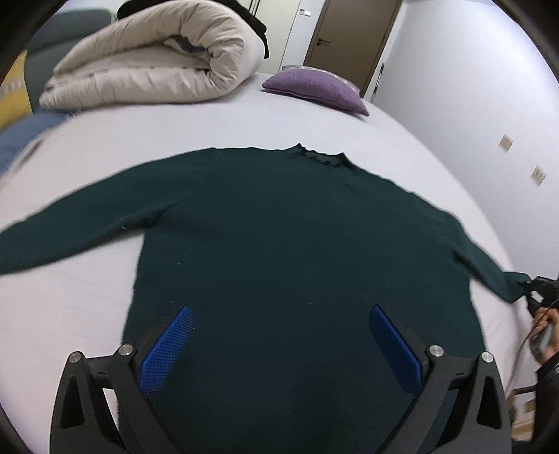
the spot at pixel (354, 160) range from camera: 43.6 cm.
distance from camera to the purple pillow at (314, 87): 66.0 cm.
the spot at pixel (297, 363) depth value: 15.6 cm.
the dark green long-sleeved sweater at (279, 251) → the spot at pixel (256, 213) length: 5.5 cm.
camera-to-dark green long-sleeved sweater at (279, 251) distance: 22.2 cm.
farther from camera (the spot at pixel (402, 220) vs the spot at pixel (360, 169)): The spot at pixel (360, 169).
